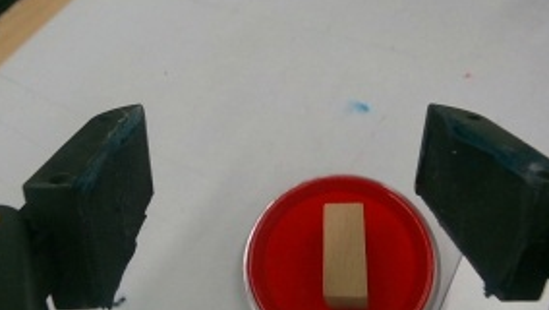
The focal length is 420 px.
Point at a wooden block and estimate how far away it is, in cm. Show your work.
Pixel: (343, 217)
Edges: (346, 204), (346, 309)
Apparent size = 309 − 204 = 105 px
Physical size ≈ 3.7 cm
Depth = focal length × physical size / apparent size = 420 × 3.7 / 105 = 14.8 cm
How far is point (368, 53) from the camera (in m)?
0.248
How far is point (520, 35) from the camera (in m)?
0.230
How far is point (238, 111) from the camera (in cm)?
24.5
